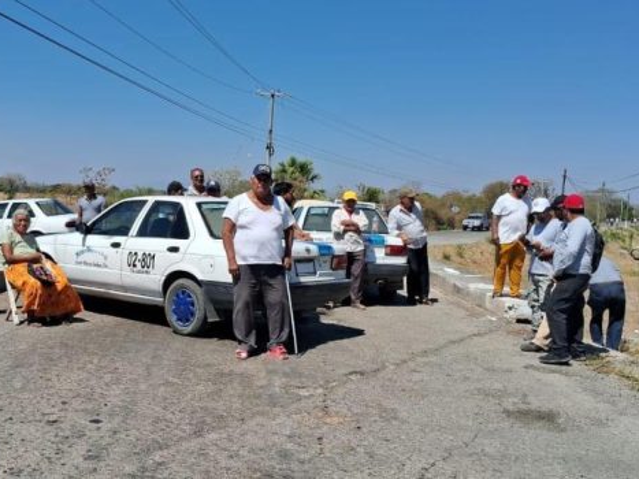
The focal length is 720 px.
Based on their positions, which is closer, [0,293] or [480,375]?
[480,375]

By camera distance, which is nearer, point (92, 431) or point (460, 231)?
point (92, 431)

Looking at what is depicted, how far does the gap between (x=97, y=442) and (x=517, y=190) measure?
7.21 m

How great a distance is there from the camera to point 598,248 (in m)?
7.63

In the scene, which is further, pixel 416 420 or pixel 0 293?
pixel 0 293

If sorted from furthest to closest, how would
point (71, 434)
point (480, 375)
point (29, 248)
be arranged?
point (29, 248), point (480, 375), point (71, 434)

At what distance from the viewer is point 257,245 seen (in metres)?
6.55

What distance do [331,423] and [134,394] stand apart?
149cm

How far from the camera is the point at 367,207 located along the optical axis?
37.5 ft

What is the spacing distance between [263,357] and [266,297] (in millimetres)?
559

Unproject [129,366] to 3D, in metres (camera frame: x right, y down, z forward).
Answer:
(-1.63, 1.09, 6.06)

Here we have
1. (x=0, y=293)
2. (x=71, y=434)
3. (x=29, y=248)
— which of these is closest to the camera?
(x=71, y=434)

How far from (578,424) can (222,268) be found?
344 centimetres

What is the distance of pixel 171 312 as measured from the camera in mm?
7459

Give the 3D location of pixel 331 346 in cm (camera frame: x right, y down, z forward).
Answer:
(12, 110, 740)

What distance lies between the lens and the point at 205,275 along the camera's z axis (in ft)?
23.4

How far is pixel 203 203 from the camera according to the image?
25.3 feet

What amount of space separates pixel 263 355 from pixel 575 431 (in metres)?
2.86

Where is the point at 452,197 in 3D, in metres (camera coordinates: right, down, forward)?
(12.24, -3.88, 68.13)

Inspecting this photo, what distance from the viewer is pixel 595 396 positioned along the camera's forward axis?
6.04m

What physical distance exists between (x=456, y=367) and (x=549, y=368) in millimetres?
912

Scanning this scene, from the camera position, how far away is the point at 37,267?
302 inches

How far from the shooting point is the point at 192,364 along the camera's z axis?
6.24 m
